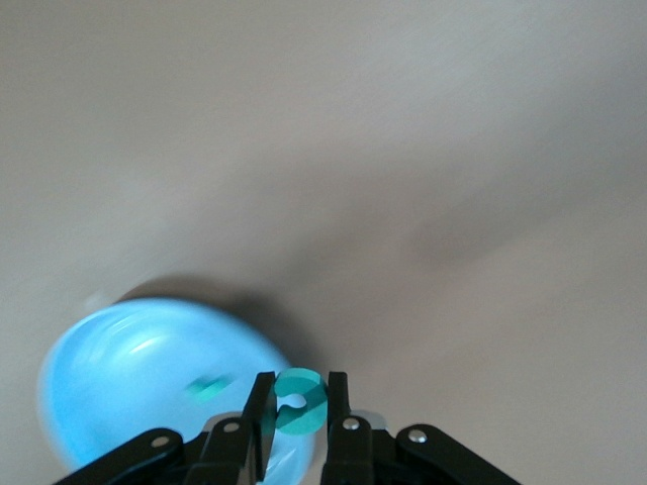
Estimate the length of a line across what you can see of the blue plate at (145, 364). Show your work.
Actual size ≈ 17.9 cm
Opposite edges: (40, 399), (269, 343)
Apparent size = √((269 − 40)² + (399 − 343)²) = 236 px
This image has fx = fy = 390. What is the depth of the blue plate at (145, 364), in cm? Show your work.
Depth = focal length × actual size / apparent size = 390 × 17.9 / 236 = 29.6 cm
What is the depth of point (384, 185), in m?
0.236
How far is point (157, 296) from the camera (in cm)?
27.6
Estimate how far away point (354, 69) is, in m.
0.219
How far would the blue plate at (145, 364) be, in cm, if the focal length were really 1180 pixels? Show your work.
Depth = focal length × actual size / apparent size = 1180 × 17.9 / 236 = 89.5 cm
